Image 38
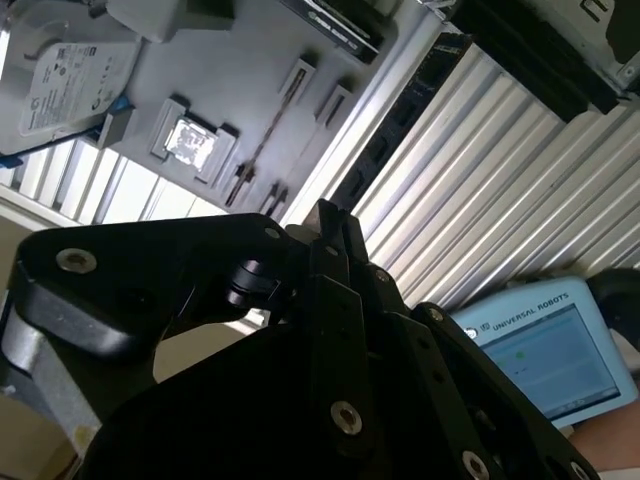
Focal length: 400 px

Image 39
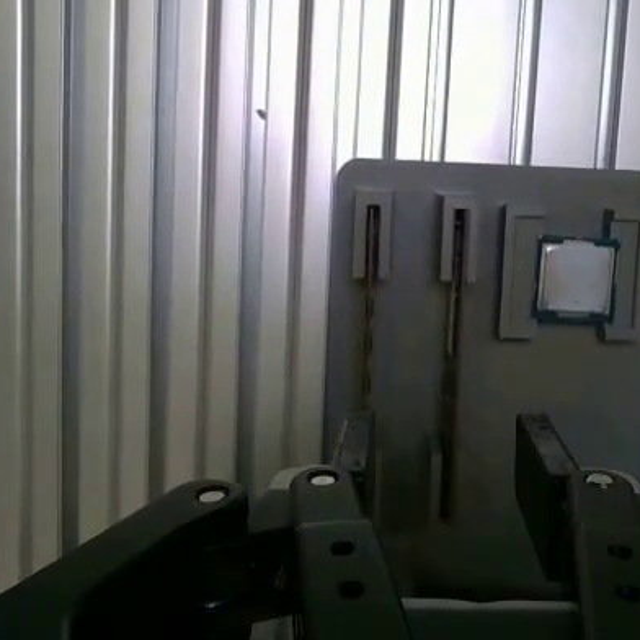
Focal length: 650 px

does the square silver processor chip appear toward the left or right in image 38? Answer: left
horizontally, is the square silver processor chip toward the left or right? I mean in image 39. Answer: right
